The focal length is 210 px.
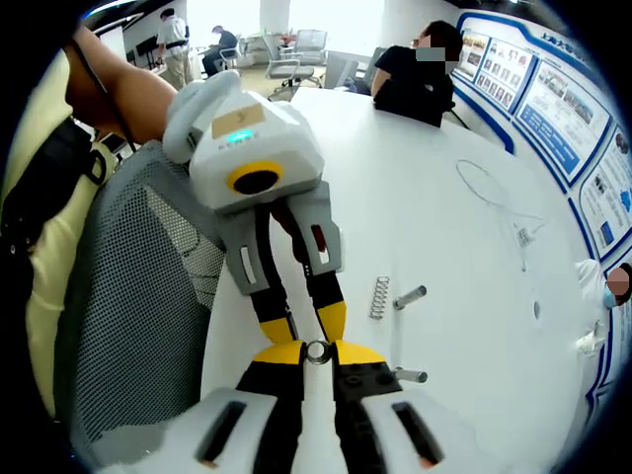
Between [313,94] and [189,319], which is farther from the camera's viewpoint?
[313,94]

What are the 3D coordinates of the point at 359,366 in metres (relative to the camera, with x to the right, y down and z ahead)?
(0.017, 0.052, 0.076)

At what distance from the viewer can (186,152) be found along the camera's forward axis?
0.087 meters

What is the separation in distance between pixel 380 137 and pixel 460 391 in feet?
1.661

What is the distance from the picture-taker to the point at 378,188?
13.05 inches

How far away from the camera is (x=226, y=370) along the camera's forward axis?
0.182 m

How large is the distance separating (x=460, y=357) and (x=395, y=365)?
0.104 metres

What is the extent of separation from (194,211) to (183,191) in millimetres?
32

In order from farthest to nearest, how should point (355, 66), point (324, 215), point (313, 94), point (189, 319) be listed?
point (355, 66) → point (313, 94) → point (189, 319) → point (324, 215)

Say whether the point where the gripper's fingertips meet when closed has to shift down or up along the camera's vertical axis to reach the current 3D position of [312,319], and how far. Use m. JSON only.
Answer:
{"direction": "down", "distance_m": 0.023}

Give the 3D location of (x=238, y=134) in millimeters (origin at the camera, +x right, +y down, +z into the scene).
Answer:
(-34, -46, 75)

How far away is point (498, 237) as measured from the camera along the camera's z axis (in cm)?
31.3

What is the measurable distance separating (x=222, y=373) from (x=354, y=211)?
0.276 metres

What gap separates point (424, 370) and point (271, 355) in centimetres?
21.4

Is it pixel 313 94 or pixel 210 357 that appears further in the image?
pixel 313 94

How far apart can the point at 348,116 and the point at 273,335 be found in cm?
51.9

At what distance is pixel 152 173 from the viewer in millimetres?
155

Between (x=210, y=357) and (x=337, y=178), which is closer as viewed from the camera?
(x=210, y=357)

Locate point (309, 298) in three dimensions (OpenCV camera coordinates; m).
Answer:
(-0.012, 0.063, 0.233)

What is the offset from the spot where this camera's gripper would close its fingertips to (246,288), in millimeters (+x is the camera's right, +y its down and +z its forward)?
(-55, -31, 10)

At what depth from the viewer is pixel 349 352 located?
0.093 metres

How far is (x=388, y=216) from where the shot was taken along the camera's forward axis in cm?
30.2

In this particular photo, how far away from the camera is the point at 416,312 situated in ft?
0.766

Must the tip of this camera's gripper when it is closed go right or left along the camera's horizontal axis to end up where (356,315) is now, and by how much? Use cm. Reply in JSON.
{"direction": "right", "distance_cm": 3.9}

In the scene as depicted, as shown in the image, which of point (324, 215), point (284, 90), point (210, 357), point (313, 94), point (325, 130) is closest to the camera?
point (324, 215)

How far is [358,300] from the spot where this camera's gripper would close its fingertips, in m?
0.119

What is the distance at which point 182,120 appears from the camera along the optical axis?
0.073 metres
